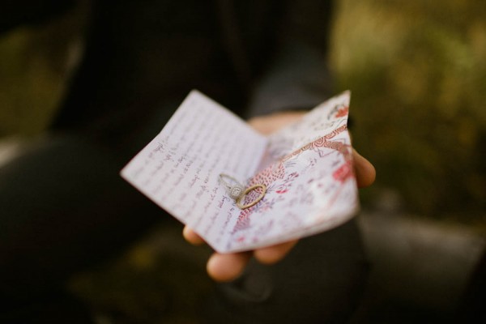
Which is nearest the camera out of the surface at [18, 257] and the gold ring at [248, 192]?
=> the gold ring at [248, 192]
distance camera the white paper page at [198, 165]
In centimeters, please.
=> about 28.9 cm
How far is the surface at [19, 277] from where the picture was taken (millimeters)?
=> about 398 mm
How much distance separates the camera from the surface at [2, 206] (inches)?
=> about 15.5 in
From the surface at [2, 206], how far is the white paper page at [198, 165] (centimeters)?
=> about 20.5 cm
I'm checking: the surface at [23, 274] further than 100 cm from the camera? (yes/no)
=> no
